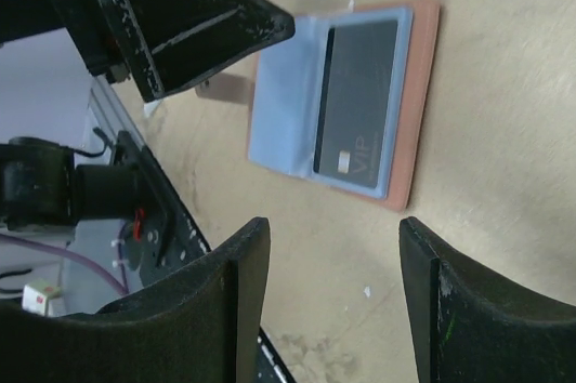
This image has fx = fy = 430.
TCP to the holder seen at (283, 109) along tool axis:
131 mm
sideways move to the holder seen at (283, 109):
Left 35 mm
